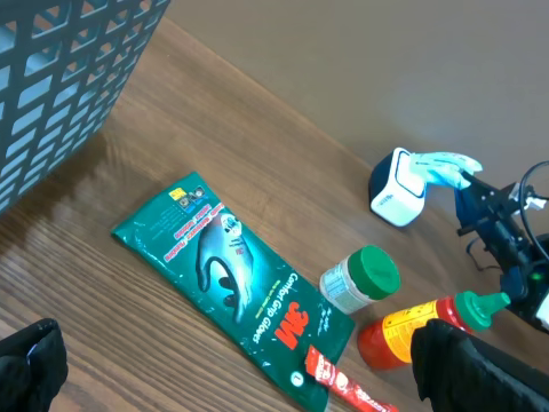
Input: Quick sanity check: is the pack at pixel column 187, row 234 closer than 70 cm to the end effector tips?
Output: Yes
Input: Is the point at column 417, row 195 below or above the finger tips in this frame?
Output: Above.
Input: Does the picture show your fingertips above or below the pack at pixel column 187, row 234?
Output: Below.
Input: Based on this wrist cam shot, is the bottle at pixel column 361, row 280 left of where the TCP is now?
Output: No
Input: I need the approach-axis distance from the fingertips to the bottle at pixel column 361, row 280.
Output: Approx. 28.9 cm.
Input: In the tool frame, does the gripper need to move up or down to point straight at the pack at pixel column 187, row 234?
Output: Down.
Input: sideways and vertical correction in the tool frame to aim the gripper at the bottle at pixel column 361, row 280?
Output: 13.9 cm right; 20.3 cm down.
